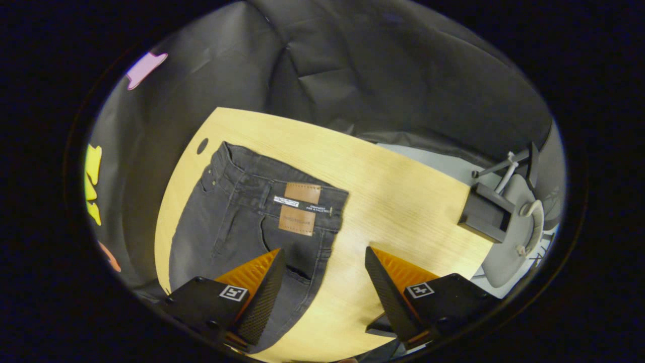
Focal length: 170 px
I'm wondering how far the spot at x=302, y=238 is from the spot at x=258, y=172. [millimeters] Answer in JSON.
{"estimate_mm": 121}
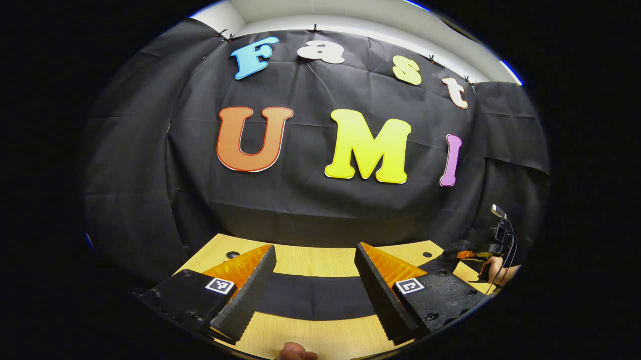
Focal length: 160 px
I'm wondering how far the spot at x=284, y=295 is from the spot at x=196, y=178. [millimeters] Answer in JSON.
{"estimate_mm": 577}
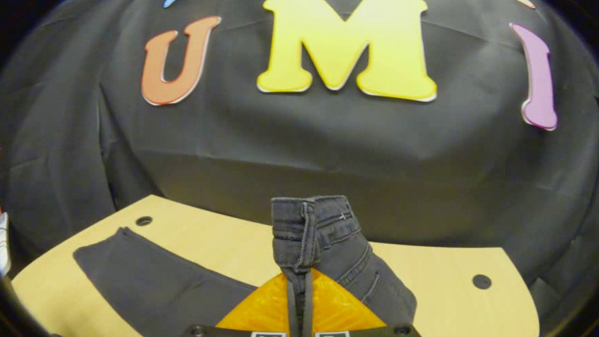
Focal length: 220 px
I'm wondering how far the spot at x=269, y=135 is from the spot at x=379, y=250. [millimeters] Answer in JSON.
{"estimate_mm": 442}
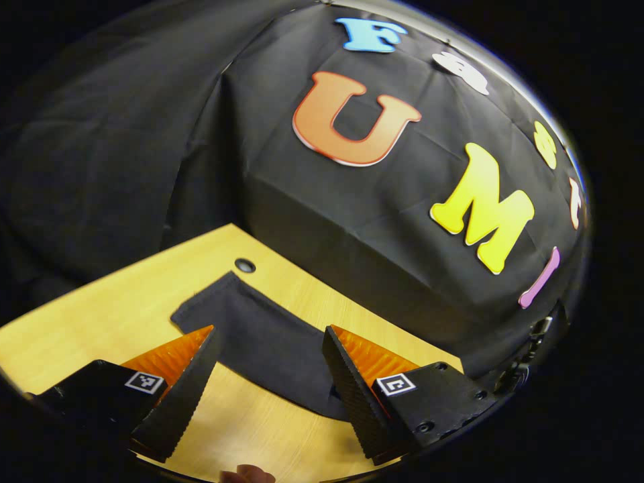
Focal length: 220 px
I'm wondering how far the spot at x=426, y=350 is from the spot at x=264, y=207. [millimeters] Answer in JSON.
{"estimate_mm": 705}
